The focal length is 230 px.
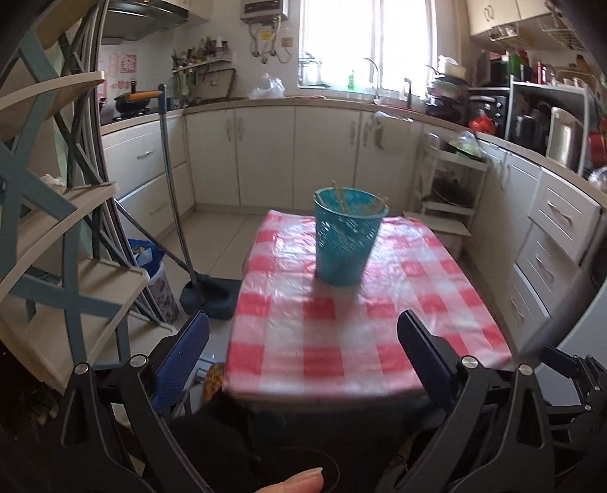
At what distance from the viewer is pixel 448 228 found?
3.582 feet

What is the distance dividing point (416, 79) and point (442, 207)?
117.9cm

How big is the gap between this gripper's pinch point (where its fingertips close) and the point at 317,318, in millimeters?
269

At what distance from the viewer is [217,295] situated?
89.9cm

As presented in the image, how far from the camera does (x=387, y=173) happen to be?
130.6cm

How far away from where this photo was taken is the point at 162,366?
0.208 ft

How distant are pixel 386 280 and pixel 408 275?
62 millimetres

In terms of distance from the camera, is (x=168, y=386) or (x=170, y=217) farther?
(x=170, y=217)

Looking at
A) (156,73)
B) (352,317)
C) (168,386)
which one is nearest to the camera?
(168,386)

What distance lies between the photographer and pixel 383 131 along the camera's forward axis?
1078mm

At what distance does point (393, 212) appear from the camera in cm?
145.2

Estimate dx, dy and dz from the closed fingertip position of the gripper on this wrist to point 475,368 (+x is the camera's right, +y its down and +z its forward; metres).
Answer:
(0.060, 0.007, -0.074)

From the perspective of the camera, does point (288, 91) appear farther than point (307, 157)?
Yes

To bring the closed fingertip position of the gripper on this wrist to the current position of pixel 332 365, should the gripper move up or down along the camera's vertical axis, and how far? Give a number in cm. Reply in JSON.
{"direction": "down", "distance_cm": 13.4}

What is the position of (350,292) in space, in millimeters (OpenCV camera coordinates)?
(94, 89, 441)

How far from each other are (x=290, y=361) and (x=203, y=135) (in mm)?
1502

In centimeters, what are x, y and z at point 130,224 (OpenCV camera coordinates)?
(-89.8, -11.7, 97.8)

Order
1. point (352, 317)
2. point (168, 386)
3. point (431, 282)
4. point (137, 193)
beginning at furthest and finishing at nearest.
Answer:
point (137, 193) > point (431, 282) > point (352, 317) > point (168, 386)

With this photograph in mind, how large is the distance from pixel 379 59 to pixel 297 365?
2.058m

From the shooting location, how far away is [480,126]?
102.4 cm

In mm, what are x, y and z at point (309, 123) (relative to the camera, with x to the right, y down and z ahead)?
(38, -706, 1201)

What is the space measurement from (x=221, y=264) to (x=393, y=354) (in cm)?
102.4

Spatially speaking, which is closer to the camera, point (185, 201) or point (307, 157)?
point (307, 157)

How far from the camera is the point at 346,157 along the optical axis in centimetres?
128.0

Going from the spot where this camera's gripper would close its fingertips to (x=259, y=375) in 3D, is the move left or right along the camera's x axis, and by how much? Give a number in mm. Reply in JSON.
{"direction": "left", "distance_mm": 58}

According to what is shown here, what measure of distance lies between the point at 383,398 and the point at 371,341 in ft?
0.325

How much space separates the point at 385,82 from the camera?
1449 mm
